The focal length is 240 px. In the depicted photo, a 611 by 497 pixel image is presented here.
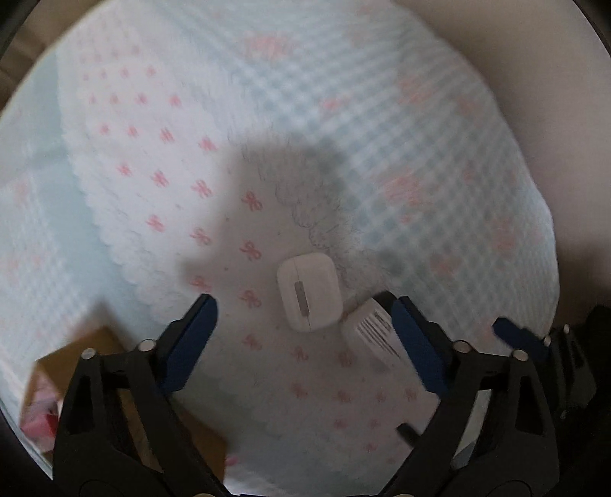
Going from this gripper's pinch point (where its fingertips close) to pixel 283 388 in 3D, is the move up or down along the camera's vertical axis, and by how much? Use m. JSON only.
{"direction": "down", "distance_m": 0.071}

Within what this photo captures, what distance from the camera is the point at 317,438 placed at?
0.458ft

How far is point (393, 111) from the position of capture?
16.6 cm

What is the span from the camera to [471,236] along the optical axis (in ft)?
0.567

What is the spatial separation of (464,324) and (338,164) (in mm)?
177

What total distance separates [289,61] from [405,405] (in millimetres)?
304

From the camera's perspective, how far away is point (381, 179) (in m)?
0.160

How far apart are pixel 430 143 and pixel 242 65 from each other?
167 mm

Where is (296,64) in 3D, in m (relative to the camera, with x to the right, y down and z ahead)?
(-0.007, -0.139, 0.152)

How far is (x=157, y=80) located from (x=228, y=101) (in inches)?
2.92

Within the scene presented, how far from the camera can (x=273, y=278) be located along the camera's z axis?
14.5cm

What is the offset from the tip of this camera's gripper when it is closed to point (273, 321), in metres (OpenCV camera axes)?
(-0.020, 0.019, 0.014)

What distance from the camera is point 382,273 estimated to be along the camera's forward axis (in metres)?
0.156

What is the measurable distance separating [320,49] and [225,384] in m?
0.277

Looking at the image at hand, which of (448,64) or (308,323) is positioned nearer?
(308,323)

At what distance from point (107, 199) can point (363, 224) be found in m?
0.190

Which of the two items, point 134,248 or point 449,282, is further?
point 449,282

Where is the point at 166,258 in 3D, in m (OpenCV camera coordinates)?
(-0.091, 0.014, 0.135)

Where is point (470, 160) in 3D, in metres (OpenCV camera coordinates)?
(0.160, -0.075, 0.178)

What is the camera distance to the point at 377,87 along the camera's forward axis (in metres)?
0.165

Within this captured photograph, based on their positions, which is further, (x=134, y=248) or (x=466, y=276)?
(x=466, y=276)

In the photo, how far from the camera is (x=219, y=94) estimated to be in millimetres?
141

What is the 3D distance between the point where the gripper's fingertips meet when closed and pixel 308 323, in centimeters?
1.8

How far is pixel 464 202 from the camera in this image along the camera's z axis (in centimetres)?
17.3

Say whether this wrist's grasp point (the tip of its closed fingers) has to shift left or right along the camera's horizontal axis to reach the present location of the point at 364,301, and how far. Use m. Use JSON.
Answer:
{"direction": "right", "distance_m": 0.040}
